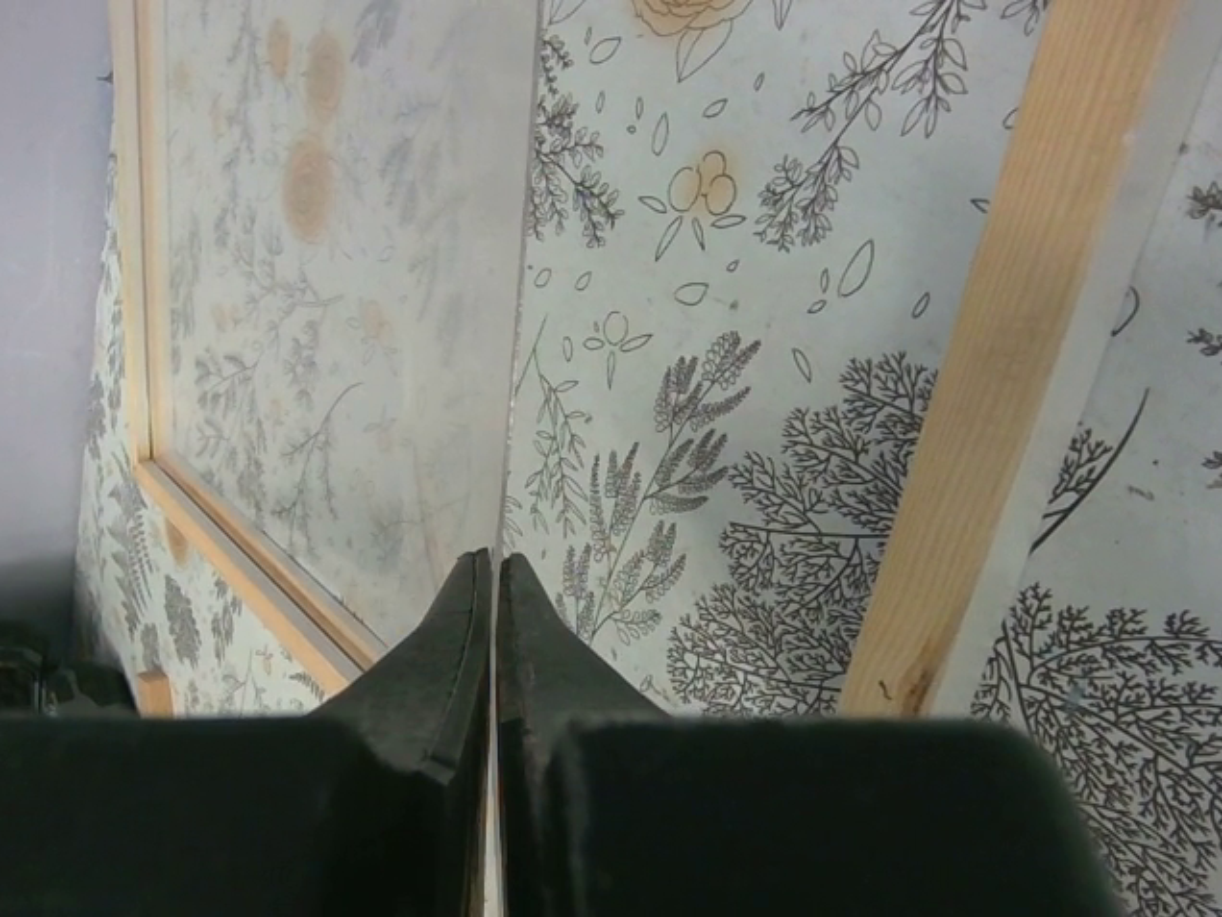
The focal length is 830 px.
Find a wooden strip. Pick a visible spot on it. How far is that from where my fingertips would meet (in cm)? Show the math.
Where the fingertips would meet: at (495, 573), depth ≈ 14.9 cm
Wooden strip: at (1128, 49), depth ≈ 10.5 cm
Forward = object depth - fingertip depth = 10.5 - 14.9 = -4.4 cm
Right of the fingertips ≈ 8.1 cm
Down from the fingertips ≈ -7.2 cm
Distance = √(forward² + right² + down²) = √((-4.4)² + 8.1² + (-7.2)²) = 11.7 cm
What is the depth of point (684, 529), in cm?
19.5
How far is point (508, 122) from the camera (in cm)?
22.2
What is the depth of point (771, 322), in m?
0.17
